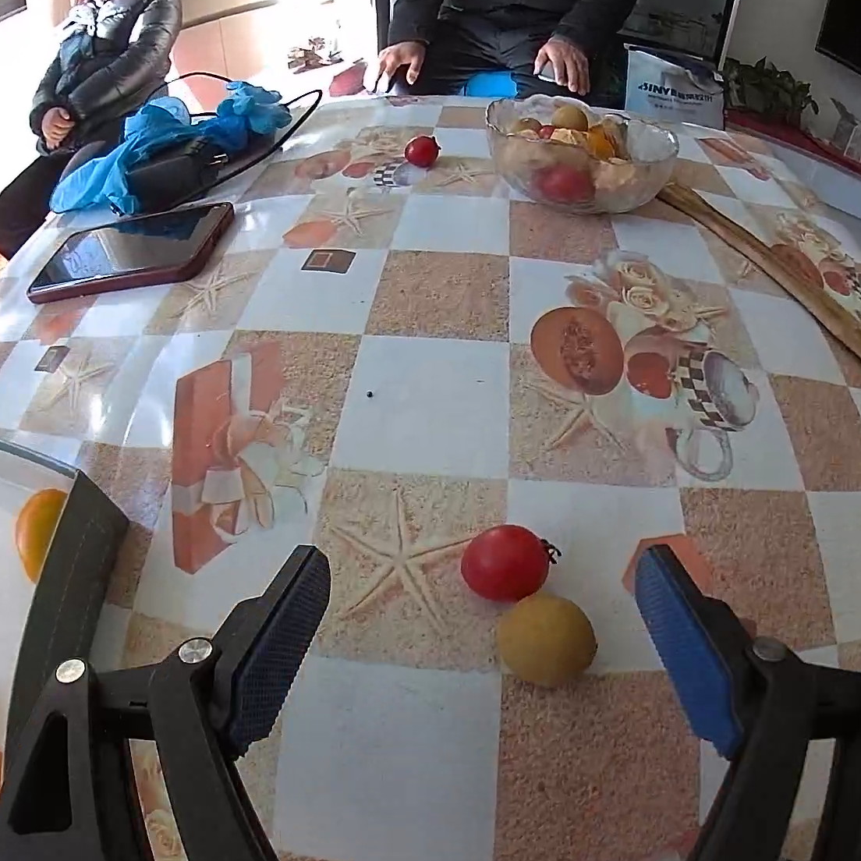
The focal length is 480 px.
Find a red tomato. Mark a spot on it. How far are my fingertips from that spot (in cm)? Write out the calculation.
Where the fingertips would meet: pixel (481, 552), depth ≈ 13.1 cm
Red tomato: pixel (505, 564), depth ≈ 12.8 cm
Forward = object depth − fingertip depth = 12.8 − 13.1 = -0.3 cm
Right of the fingertips ≈ 0.7 cm
Down from the fingertips ≈ 0.3 cm
Distance = √(forward² + right² + down²) = √((-0.3)² + 0.7² + 0.3²) = 0.8 cm
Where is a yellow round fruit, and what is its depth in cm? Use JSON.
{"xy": [546, 640], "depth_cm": 11.3}
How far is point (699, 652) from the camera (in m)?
0.073
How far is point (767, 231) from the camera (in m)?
0.289
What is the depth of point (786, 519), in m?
0.159
